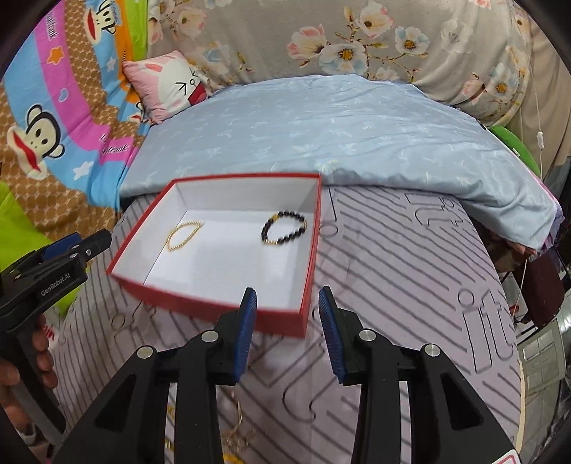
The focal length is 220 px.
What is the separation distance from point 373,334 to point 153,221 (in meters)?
0.306

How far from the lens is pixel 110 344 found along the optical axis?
0.636 ft

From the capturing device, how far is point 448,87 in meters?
0.631

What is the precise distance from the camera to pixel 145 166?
42.1 centimetres

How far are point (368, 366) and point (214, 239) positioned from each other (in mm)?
273

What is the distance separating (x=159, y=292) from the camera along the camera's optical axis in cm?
17.7

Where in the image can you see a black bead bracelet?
(284,232)

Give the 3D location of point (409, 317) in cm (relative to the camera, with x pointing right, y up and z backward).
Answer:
(12.8, -8.0, -19.6)

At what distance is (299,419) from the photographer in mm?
147

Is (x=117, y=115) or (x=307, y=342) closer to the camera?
(x=307, y=342)

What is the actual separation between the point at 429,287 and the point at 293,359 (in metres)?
0.171

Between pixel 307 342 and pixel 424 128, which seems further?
pixel 424 128

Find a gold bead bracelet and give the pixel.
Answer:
(184, 234)

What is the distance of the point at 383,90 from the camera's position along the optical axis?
696 mm

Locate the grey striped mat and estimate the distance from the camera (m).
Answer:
(410, 268), 0.234 m

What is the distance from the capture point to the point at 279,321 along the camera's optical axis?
168 millimetres

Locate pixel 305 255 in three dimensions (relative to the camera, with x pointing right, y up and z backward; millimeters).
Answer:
(22, -18, -266)

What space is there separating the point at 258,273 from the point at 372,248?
142 mm

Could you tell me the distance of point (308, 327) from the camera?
205mm

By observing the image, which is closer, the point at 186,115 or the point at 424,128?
the point at 424,128
